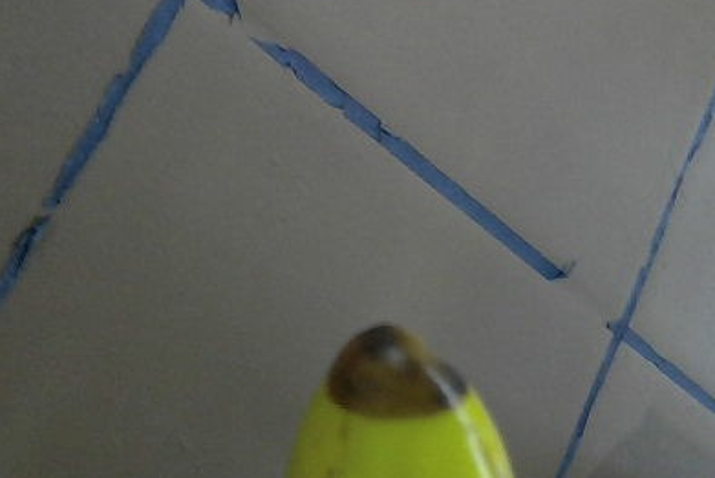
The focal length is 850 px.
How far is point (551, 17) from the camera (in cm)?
44.6
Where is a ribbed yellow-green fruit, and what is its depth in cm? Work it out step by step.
Position in the image: (399, 475)
Endpoints: (297, 444), (501, 444)
Apparent size = 501 − 297 = 204 px
Physical size ≈ 3.0 cm
Distance = focal length × physical size / apparent size = 850 × 3.0 / 204 = 12.5 cm
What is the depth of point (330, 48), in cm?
36.8
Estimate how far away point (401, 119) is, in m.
0.40
